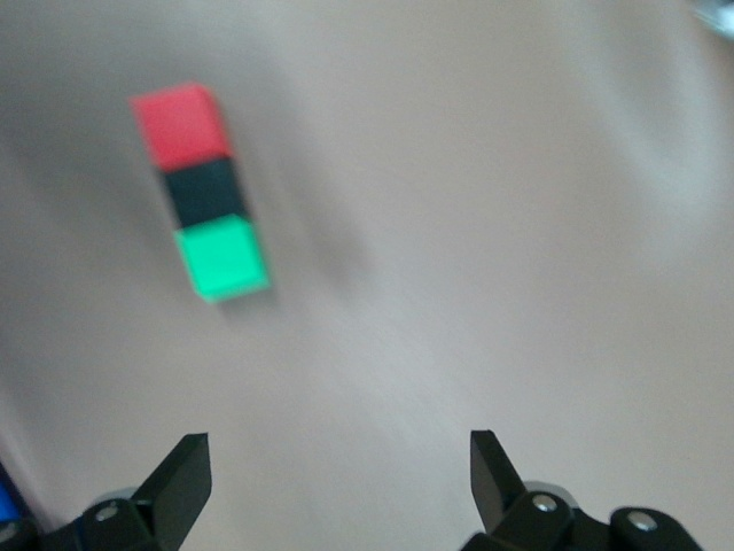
What distance separates the red cube at (178, 124) from the camera? Round it. Spell it out.
Twenty-two centimetres.
What's the z-distance of the black cube at (207, 191) from the camera? Round it. Spell it out.
Twenty-two centimetres.
Please tell me the depth of the green cube at (224, 258) as seen from the camera. Round it. Spell it out.
Twenty-three centimetres.
How far would I have to move to get from the black cube at (207, 191) to pixel (39, 176) in a straight line? Round it. Spell it out.
Eleven centimetres.
